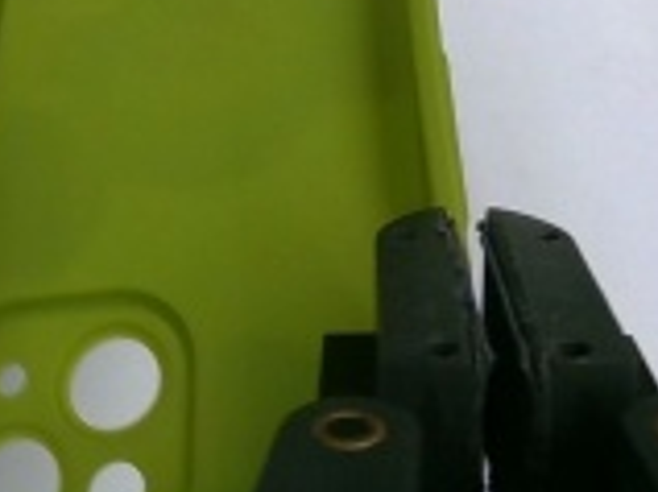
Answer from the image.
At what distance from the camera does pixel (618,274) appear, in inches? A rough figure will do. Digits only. 14
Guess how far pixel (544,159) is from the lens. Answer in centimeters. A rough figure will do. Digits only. 34
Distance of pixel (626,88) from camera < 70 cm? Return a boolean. True
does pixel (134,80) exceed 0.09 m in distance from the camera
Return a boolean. True
